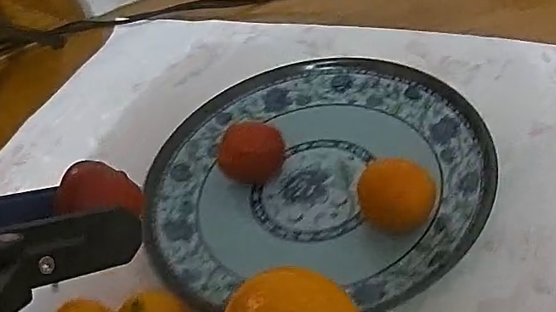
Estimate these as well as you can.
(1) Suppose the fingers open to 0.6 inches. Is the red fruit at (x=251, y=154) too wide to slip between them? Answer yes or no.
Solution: yes
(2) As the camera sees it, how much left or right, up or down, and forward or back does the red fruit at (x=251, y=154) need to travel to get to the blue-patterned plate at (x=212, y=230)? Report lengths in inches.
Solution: left 0.7 inches; down 1.5 inches; forward 0.1 inches
